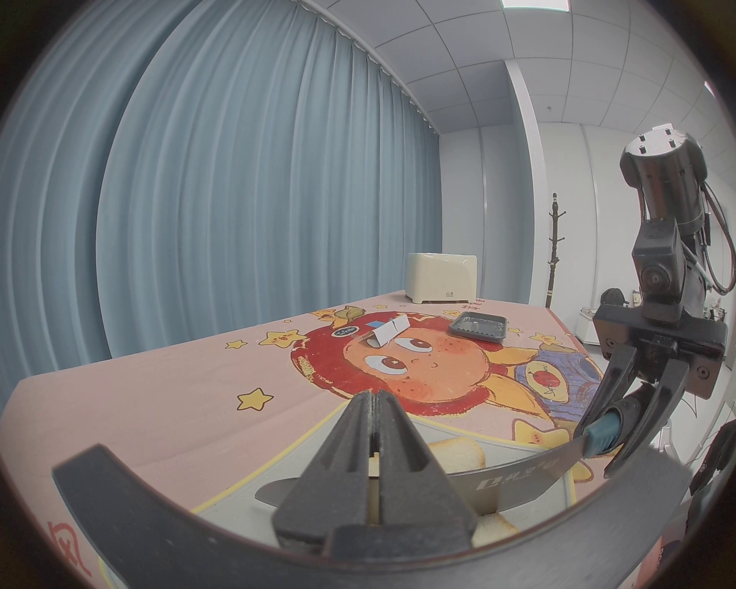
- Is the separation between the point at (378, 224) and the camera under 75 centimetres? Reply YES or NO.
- NO.
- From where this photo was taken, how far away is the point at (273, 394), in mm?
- The z-distance from the camera to the point at (273, 394) is 179 millimetres.
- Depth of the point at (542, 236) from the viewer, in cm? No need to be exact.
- The estimated depth of the point at (542, 236) from the camera is 120 centimetres.
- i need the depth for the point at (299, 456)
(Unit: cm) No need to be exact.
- In camera coordinates, the point at (299, 456) has a depth of 11 centimetres.
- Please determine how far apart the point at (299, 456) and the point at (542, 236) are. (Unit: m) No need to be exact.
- The distance separating the point at (299, 456) and the point at (542, 236) is roughly 1.86 metres.
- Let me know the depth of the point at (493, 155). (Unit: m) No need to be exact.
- The range from the camera to the point at (493, 155) is 2.15 metres.
